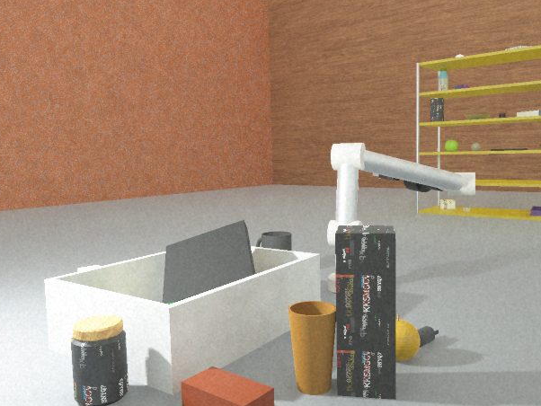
What is the depth value of the block at x=225, y=394? Answer: 584 mm
which is deeper the jar at x=99, y=360 or the box at x=207, y=262 Answer: The box
Using depth, how far is the block at x=225, y=394 from the jar at x=99, y=360? Answer: 172 mm
how far away is point x=366, y=396 from the camera in this shot Answer: 646 mm
Tell me whether point x=3, y=311 is closer to the camera than point x=286, y=338. (yes/no) Answer: No
How far away does point x=350, y=185 sit from the point where this was shot? Answer: 1119 mm
Need depth of point x=540, y=216 from the camera. Answer: 2193 mm
Identify the one closer to the camera: point x=460, y=179 or point x=188, y=225. Answer: Point x=460, y=179
